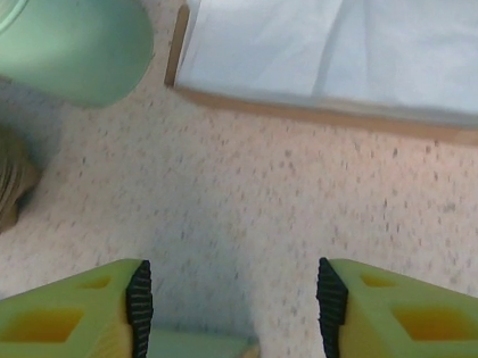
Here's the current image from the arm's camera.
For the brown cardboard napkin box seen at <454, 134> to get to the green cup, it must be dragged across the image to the left.
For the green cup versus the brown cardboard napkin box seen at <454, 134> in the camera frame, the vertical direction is up.
